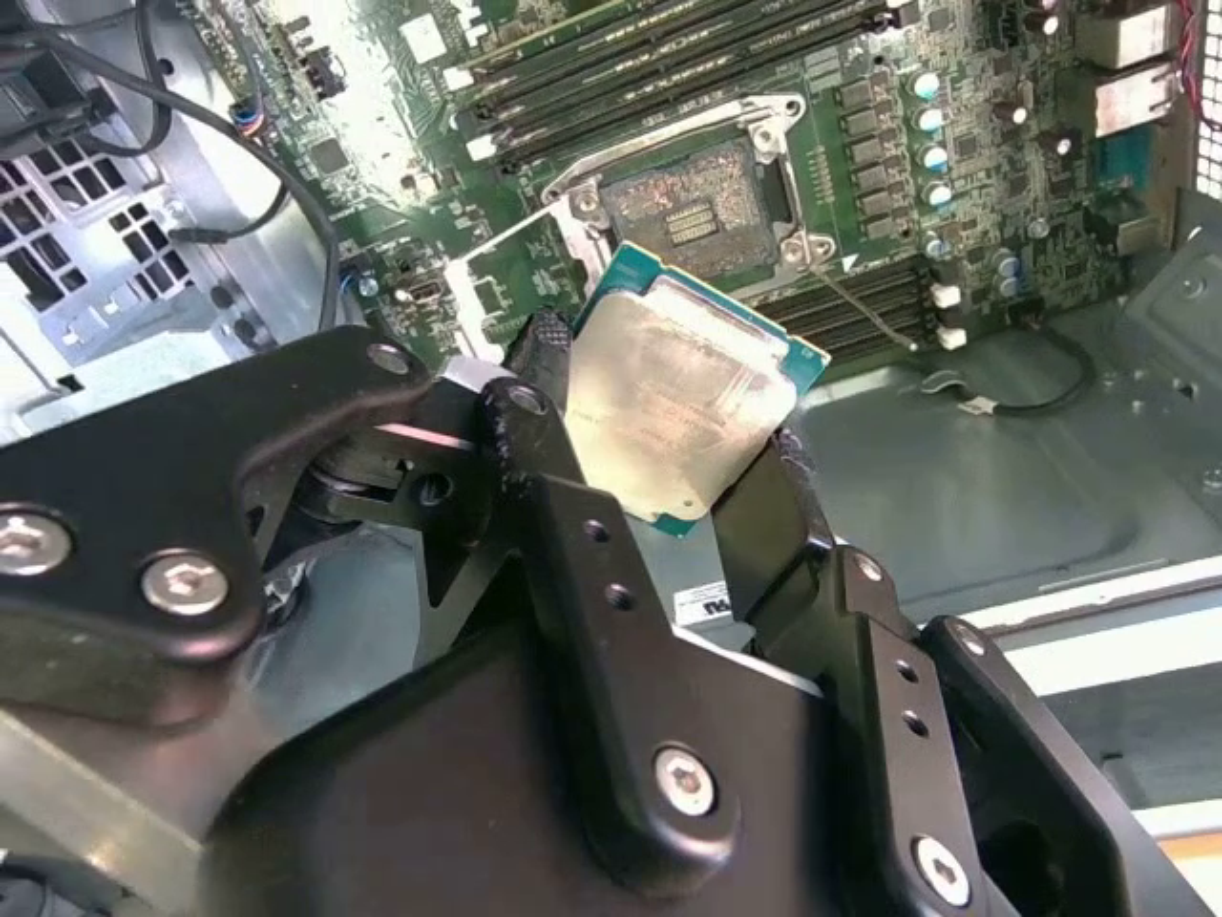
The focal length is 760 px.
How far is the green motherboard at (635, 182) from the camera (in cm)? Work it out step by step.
True span: about 31.4 cm
Endpoints: (310, 182), (1156, 182)
Apparent span = 1156 - 310 = 846 px
Depth = focal length * true span / apparent span = 760 * 31.4 / 846 = 28.2 cm
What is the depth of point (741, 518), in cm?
14.5
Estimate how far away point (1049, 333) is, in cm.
31.0
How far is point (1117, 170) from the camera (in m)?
0.278
